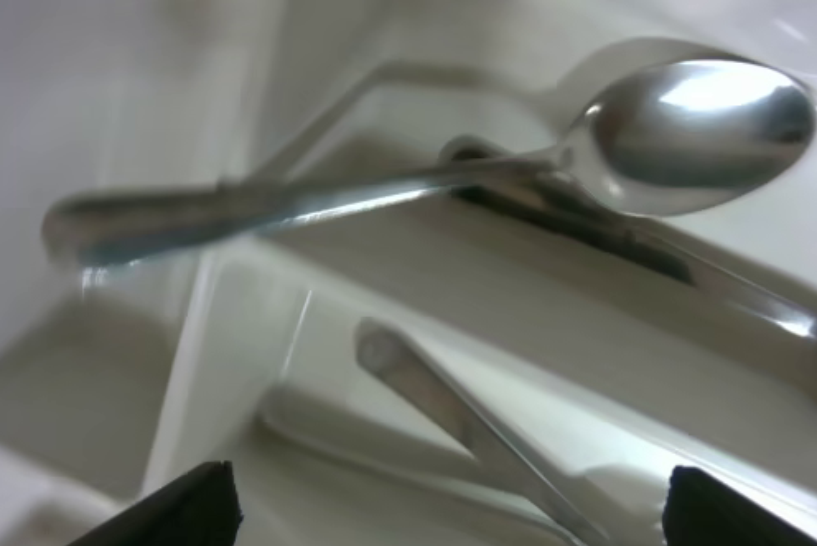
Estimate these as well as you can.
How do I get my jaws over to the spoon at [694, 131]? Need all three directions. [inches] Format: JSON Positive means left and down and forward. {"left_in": -2.7, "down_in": -2.0, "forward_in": 3.3}
